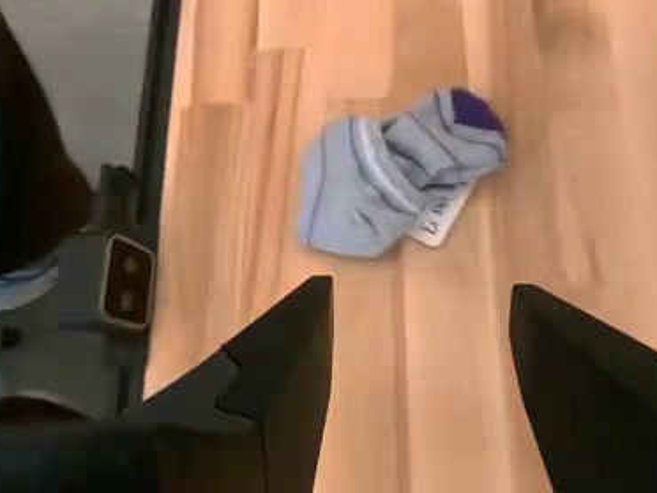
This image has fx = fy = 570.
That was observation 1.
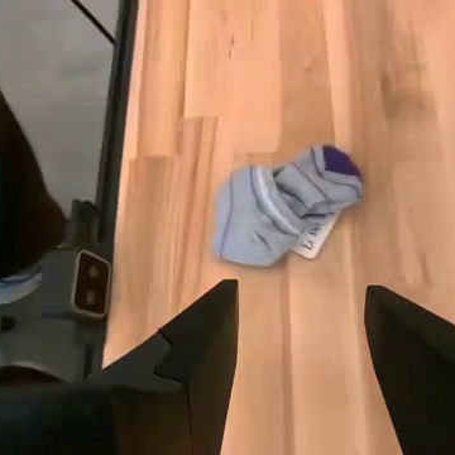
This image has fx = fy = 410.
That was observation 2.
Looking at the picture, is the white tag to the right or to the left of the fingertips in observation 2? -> right
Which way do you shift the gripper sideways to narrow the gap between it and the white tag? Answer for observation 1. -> right
